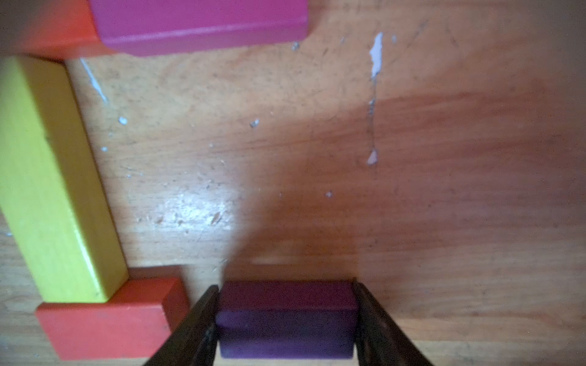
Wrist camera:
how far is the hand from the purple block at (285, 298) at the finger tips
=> 0.009 meters.
